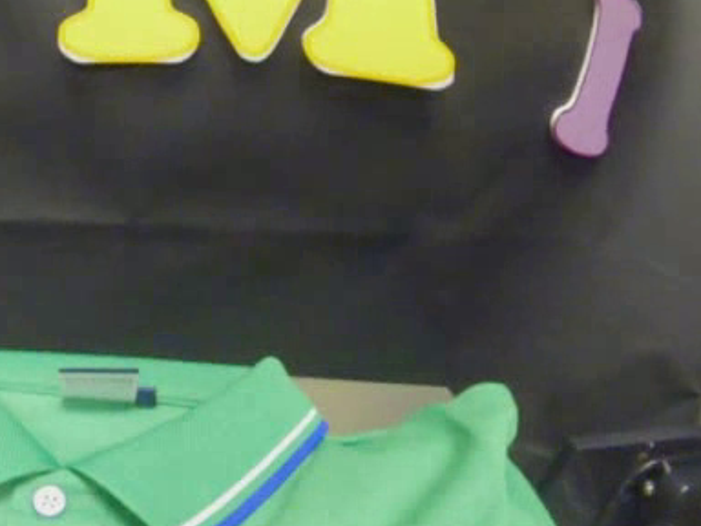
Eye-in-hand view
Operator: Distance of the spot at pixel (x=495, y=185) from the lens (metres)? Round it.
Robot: Close to 0.67m.
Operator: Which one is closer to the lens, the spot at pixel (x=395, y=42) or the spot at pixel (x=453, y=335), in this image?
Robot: It's the spot at pixel (x=395, y=42).
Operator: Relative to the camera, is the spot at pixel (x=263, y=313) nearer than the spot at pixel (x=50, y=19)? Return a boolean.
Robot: False
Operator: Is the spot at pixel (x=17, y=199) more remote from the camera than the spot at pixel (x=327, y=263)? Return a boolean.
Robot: False
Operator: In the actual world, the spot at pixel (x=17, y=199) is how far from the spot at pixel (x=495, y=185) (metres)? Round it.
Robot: 0.52m or so.
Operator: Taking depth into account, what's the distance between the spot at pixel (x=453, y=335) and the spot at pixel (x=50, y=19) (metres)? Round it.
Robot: Estimated: 0.60m.
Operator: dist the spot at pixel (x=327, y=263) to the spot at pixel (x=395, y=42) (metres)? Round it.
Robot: Approximately 0.27m.
